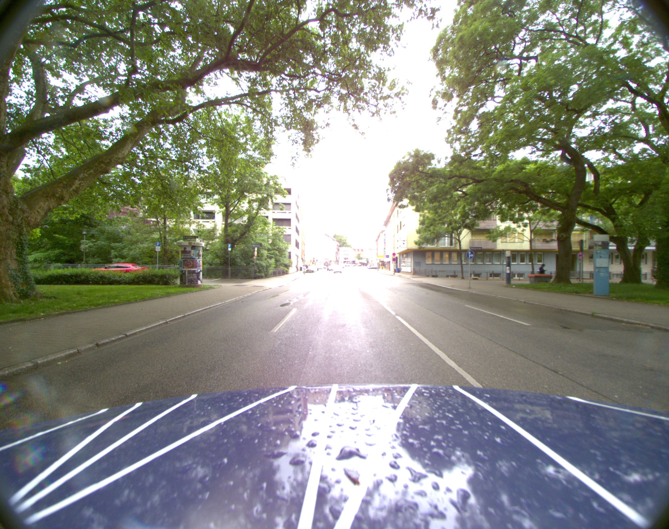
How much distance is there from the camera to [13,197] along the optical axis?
7.47m

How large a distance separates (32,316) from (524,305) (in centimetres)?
1689

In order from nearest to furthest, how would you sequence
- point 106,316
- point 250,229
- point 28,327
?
point 28,327 < point 106,316 < point 250,229

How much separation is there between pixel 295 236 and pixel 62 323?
45148 mm

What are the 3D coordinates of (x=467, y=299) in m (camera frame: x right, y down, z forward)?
(6.54, 1.62, 11.69)

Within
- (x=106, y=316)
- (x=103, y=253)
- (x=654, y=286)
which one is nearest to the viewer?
(x=106, y=316)

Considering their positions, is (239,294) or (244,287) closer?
(239,294)

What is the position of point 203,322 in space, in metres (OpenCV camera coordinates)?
(-4.07, 1.70, 7.24)

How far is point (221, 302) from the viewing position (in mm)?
10634

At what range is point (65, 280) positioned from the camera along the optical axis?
15.9 metres

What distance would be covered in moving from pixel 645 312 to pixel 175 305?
16.9 metres

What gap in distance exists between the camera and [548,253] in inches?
1382

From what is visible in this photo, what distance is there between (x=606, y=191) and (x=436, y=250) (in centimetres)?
1961

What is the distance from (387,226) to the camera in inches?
2975

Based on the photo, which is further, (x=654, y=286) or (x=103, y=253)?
(x=103, y=253)

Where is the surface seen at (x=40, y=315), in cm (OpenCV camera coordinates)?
(-816, 134, 650)

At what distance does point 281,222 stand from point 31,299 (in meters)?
40.5

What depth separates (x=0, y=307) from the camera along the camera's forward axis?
6636 millimetres

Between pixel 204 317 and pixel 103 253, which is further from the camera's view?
pixel 103 253

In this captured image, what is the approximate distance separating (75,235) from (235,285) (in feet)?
77.2

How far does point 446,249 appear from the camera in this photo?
33.6m

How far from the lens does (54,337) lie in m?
5.33

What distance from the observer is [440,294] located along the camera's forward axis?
13515mm
